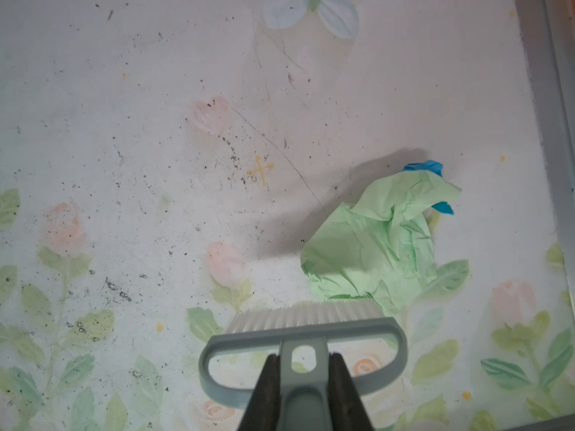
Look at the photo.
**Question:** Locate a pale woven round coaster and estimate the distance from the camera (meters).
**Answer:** I can't answer that: there isn't a pale woven round coaster in the photo.

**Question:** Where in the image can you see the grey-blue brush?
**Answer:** (303, 329)

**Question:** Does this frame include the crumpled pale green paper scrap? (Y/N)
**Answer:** Y.

